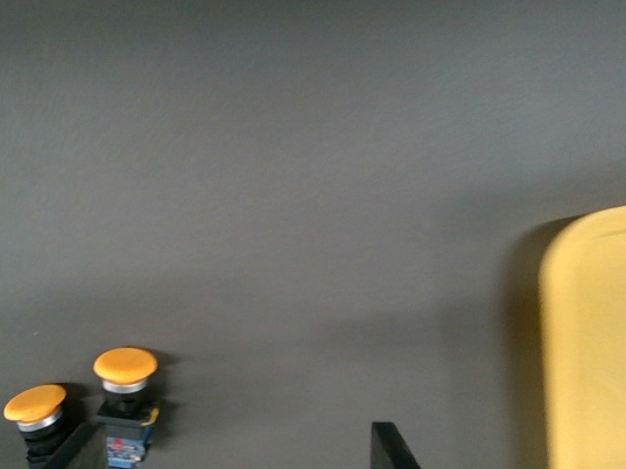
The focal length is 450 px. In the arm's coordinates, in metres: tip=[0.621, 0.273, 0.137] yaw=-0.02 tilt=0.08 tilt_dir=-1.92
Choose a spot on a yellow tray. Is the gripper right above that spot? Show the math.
Yellow tray: pixel (584, 278)
Going straight down, the gripper lands at: (247, 324)
Error right in the picture ~ 0.221 m
Error up in the picture ~ 0.031 m
Picture right, in the arm's axes = (cos(yaw), sin(yaw)) = (cos(-0.02), sin(-0.02)) = (1.000, -0.020)
Picture up, in the arm's axes = (-sin(yaw), cos(yaw)) = (0.020, 1.000)
Move = error right * picture right + error up * picture up = 0.221 * (1.000, -0.020) + 0.031 * (0.020, 1.000) = (0.222, 0.027) m
Goal = tip + move = (0.621, 0.273) + (0.222, 0.027) = (0.843, 0.300) m
Length of the move = sqrt(0.222**2 + 0.027**2) = 0.224 m
Lined up (within 0.02 m)? 0.224 >= 0.02, so no
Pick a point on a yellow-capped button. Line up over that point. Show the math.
Yellow-capped button: pixel (37, 403)
Going straight down, the gripper lands at: (247, 324)
Error right in the picture ~ -0.143 m
Error up in the picture ~ -0.050 m
Picture right, in the arm's axes = (cos(yaw), sin(yaw)) = (cos(-0.02), sin(-0.02)) = (1.000, -0.020)
Picture up, in the arm's axes = (-sin(yaw), cos(yaw)) = (0.020, 1.000)
Move = error right * picture right + error up * picture up = -0.143 * (1.000, -0.020) + (-0.050) * (0.020, 1.000) = (-0.144, -0.047) m
Goal = tip + move = (0.621, 0.273) + (-0.144, -0.047) = (0.477, 0.226) m
Length of the move = sqrt((-0.144)**2 + (-0.047)**2) = 0.151 m
Already lined up (within 0.02 m)? 0.151 >= 0.02, so no
